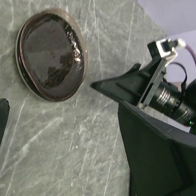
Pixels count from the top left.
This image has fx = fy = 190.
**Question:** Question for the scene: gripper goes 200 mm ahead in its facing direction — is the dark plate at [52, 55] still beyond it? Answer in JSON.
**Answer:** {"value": false}

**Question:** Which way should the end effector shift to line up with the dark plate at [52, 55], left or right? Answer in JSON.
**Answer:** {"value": "left"}

